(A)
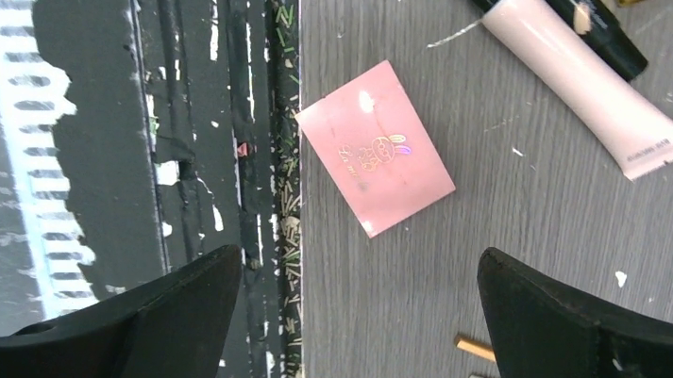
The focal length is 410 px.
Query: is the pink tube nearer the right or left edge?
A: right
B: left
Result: A
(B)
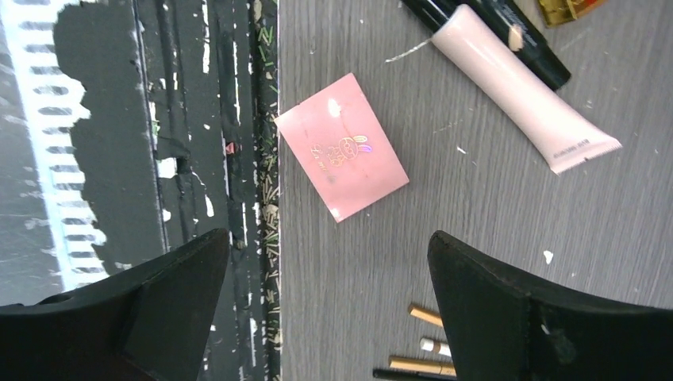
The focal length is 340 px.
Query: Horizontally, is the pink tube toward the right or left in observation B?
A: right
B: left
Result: A
